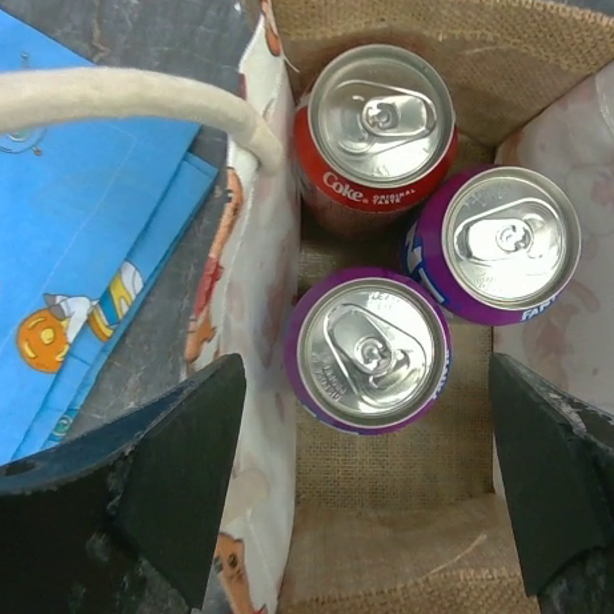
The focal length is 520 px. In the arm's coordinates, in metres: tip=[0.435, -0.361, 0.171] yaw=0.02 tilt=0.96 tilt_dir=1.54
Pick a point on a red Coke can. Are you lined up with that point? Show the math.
Red Coke can: at (381, 128)
Where the gripper would land if lowered vertically: (357, 355)
Offset right in the image: about 0.010 m
Offset up in the image: about 0.083 m
Image right, in the arm's axes = (cos(yaw), sin(yaw)) = (cos(0.02), sin(0.02)) = (1.000, 0.020)
Image up, in the arm's axes = (-sin(yaw), cos(yaw)) = (-0.020, 1.000)
Move = offset right * image right + offset up * image up = 0.010 * (1.000, 0.020) + 0.083 * (-0.020, 1.000) = (0.008, 0.083) m
Goal = tip + move = (0.435, -0.361) + (0.008, 0.083) = (0.443, -0.278) m
Length of the move = sqrt(0.008^2 + 0.083^2) = 0.083 m
Lined up (within 0.02 m)? 0.083 >= 0.02, so no
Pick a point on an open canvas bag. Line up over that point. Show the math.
Open canvas bag: at (377, 28)
Where the gripper would land if lowered vertically: (357, 355)
Offset right in the image: about 0.007 m
Offset up in the image: about 0.112 m
Image right, in the arm's axes = (cos(yaw), sin(yaw)) = (cos(0.02), sin(0.02)) = (1.000, 0.020)
Image up, in the arm's axes = (-sin(yaw), cos(yaw)) = (-0.020, 1.000)
Move = offset right * image right + offset up * image up = 0.007 * (1.000, 0.020) + 0.112 * (-0.020, 1.000) = (0.005, 0.112) m
Goal = tip + move = (0.435, -0.361) + (0.005, 0.112) = (0.440, -0.249) m
Length of the move = sqrt(0.005^2 + 0.112^2) = 0.112 m
Lined up before moving (within 0.02 m)? 0.112 >= 0.02, so no
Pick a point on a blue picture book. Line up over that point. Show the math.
Blue picture book: at (57, 241)
Where the gripper would land if lowered vertically: (357, 355)
Offset right in the image: about -0.157 m
Offset up in the image: about 0.059 m
Image right, in the arm's axes = (cos(yaw), sin(yaw)) = (cos(0.02), sin(0.02)) = (1.000, 0.020)
Image up, in the arm's axes = (-sin(yaw), cos(yaw)) = (-0.020, 1.000)
Move = offset right * image right + offset up * image up = -0.157 * (1.000, 0.020) + 0.059 * (-0.020, 1.000) = (-0.158, 0.056) m
Goal = tip + move = (0.435, -0.361) + (-0.158, 0.056) = (0.277, -0.305) m
Length of the move = sqrt((-0.158)^2 + 0.056^2) = 0.168 m
Lined up before moving (within 0.02 m)? 0.168 >= 0.02, so no
